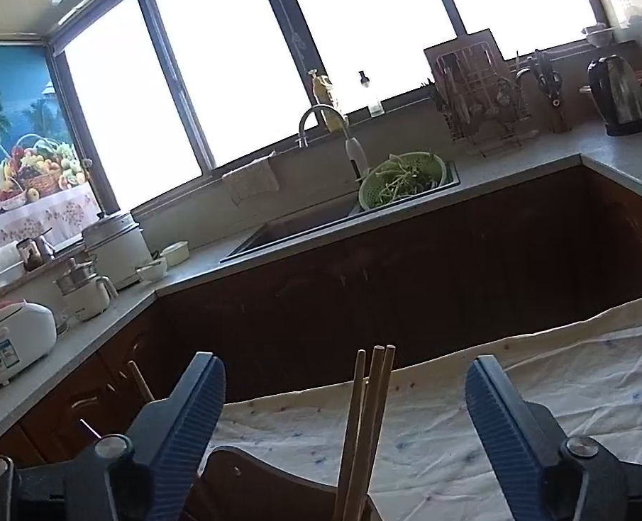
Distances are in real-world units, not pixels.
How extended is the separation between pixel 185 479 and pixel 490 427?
7.2 cm

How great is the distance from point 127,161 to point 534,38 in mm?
2085

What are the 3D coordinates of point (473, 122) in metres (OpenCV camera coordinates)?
(0.514, -0.464, 1.364)

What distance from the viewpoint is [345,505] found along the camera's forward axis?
7.71 inches

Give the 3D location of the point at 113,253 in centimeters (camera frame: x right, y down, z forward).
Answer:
(-85.7, -2.4, 166.0)

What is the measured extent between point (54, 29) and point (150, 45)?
2.382 ft

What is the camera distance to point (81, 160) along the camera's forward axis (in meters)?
2.12

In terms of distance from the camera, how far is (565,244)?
1.07 metres

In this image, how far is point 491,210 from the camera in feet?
3.62

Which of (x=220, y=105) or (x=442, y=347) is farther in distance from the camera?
(x=220, y=105)

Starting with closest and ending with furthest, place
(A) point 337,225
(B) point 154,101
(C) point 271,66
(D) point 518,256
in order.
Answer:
(D) point 518,256 → (A) point 337,225 → (C) point 271,66 → (B) point 154,101

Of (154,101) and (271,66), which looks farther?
(154,101)

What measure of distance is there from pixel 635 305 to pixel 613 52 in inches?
58.99

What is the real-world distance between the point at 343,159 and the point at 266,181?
1.117ft

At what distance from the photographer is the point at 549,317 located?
1158mm

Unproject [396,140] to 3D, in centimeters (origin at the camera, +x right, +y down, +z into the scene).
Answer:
(28.7, -45.5, 160.1)

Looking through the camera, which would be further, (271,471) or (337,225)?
(337,225)

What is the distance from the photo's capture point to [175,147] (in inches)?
81.47

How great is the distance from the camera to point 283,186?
1.78m

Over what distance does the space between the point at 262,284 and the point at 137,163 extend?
4.197ft

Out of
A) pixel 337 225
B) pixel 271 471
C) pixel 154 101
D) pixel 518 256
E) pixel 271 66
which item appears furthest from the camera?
pixel 154 101

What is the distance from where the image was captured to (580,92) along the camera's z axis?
1.25 meters

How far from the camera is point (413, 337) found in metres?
1.29
